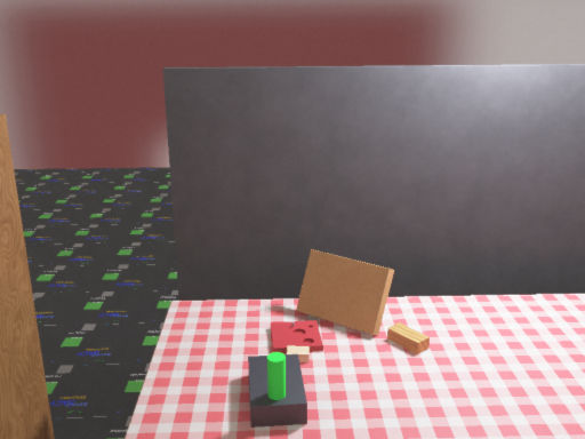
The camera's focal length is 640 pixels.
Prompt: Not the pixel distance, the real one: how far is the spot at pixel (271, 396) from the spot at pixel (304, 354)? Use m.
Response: 0.169 meters

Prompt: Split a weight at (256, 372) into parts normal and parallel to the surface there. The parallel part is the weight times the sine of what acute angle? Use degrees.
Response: 0 degrees

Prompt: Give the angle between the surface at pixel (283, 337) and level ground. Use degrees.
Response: 0 degrees

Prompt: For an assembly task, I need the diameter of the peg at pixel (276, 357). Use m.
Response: 0.026 meters

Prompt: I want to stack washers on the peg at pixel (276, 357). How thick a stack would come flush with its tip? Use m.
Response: 0.065 meters

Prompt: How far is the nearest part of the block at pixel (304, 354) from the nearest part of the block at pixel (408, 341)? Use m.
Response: 0.156 meters

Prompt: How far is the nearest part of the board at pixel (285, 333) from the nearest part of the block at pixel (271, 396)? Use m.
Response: 0.064 meters

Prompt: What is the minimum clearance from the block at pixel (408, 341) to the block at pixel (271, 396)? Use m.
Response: 0.200 meters

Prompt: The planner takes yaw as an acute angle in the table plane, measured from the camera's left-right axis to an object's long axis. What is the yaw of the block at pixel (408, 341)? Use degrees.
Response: 51 degrees

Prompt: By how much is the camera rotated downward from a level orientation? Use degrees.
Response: 19 degrees

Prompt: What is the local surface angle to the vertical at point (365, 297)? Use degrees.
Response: 26 degrees

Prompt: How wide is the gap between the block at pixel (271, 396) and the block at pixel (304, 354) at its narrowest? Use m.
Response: 0.031 meters

